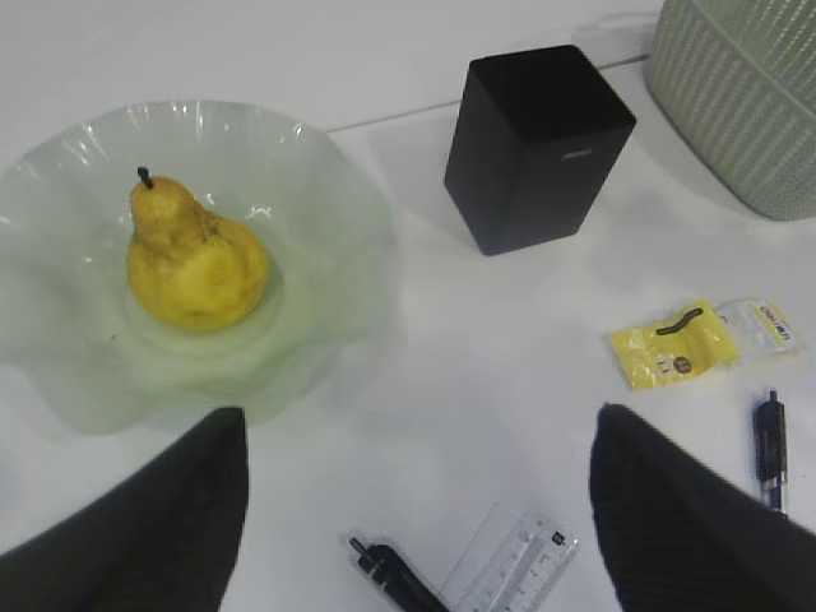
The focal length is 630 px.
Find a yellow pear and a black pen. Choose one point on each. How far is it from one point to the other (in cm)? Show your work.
Yellow pear: pixel (196, 264), depth ≈ 31.6 cm
Black pen: pixel (769, 417), depth ≈ 36.4 cm
Gap in the image plane ≈ 32.5 cm
Depth gap = 36.4 − 31.6 = 4.8 cm
Total distance = √(gap in the image plane² + depth gap²) = √(32.5² + 4.8²) = 32.9 cm
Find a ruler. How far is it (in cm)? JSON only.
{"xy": [519, 576], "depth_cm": 29.7}
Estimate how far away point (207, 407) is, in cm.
33.2
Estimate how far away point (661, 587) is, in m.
0.09
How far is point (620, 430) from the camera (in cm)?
10.5
